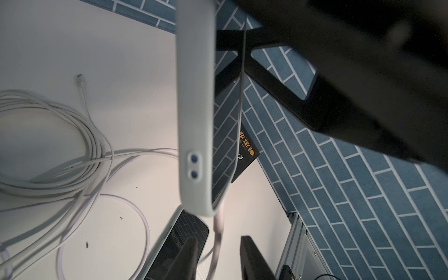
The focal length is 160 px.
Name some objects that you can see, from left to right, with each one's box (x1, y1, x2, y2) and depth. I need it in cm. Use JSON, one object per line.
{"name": "white cable", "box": [56, 194, 150, 280], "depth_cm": 17.3}
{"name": "black box", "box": [231, 123, 259, 182], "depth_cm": 50.2}

